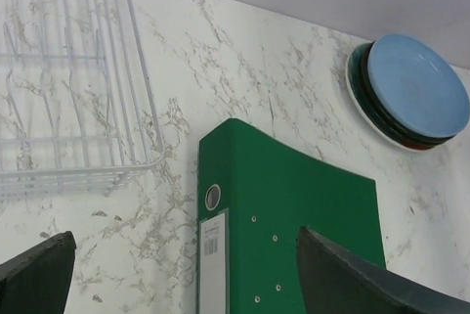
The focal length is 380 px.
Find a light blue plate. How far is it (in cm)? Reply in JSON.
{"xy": [415, 84], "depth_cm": 63.9}
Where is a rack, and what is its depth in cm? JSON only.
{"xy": [10, 83], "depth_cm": 44.6}
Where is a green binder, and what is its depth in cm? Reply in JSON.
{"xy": [262, 189], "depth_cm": 42.6}
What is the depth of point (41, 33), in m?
0.486
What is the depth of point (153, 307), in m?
0.408
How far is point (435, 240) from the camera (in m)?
0.588
